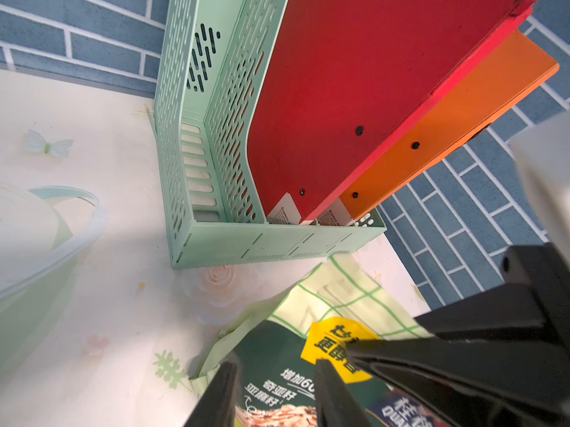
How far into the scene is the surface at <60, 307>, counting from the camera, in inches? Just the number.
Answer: 8.0
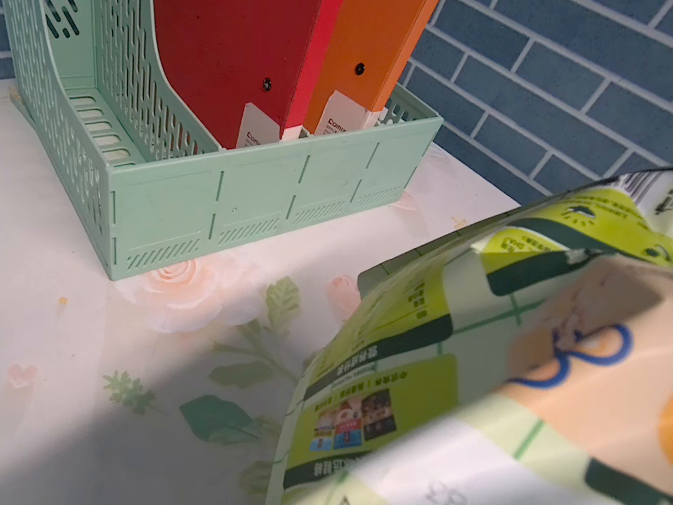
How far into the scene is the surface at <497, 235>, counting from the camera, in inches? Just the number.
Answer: 5.8
